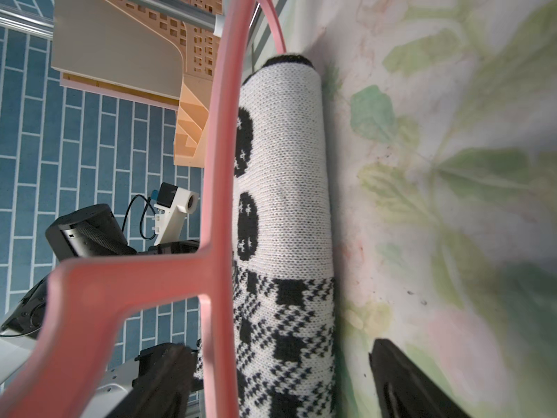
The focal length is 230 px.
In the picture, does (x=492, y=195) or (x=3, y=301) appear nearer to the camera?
(x=492, y=195)

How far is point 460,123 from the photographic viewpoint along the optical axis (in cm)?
11.8

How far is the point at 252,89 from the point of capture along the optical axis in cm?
19.2

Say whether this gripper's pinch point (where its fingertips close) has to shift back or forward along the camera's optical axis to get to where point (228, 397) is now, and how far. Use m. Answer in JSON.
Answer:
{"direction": "back", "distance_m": 0.021}

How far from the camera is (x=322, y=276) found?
169 millimetres

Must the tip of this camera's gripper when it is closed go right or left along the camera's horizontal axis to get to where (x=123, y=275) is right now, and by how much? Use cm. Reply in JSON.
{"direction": "left", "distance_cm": 4.2}

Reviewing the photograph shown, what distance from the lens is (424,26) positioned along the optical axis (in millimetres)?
136

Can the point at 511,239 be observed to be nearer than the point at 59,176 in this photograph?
Yes

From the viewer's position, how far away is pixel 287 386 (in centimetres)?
15.7

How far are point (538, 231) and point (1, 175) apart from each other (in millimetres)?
917

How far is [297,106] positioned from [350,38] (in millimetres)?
67

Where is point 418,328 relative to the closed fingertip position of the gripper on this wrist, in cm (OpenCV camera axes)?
(7.8, 0.8, 3.6)

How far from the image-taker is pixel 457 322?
114mm

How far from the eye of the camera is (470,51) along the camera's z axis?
11.6 cm

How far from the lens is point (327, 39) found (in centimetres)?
21.3

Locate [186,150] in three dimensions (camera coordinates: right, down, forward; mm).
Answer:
(-259, -151, 657)

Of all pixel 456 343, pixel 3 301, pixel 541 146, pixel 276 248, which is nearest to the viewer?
pixel 541 146

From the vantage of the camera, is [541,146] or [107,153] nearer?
[541,146]

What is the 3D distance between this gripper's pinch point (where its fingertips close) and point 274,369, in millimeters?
83

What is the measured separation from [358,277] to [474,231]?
0.076 meters

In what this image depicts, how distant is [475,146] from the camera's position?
0.112m

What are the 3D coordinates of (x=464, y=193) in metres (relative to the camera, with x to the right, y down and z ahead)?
(0.089, -0.007, 0.114)

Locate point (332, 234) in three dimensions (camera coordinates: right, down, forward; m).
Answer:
(0.045, 0.020, 0.194)

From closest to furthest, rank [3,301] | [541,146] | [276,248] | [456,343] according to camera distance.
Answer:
1. [541,146]
2. [456,343]
3. [276,248]
4. [3,301]

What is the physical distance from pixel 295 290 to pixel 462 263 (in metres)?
0.095

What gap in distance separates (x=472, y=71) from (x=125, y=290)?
16.5cm

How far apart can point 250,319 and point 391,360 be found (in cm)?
12.4
